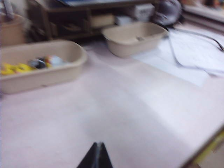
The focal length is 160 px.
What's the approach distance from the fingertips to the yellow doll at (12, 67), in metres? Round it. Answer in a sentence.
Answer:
The yellow doll at (12, 67) lies ahead of the gripper tips, along the gripper axis, by 0.22 metres.
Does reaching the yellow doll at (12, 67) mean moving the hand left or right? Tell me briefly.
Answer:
The yellow doll at (12, 67) lies to the gripper's left.
